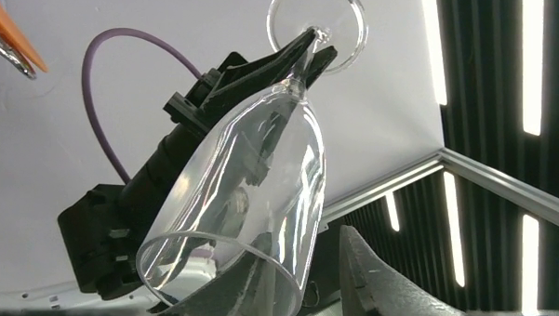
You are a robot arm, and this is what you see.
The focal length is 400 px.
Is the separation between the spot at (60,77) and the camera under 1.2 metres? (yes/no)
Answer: yes
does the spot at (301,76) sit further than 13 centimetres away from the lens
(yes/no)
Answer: yes
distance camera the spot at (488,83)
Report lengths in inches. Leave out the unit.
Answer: 85.4
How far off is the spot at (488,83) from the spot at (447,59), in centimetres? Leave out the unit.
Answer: 35.1
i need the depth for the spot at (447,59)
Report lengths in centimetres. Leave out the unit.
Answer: 243.4
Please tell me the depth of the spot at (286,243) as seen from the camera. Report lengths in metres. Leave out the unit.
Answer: 0.131
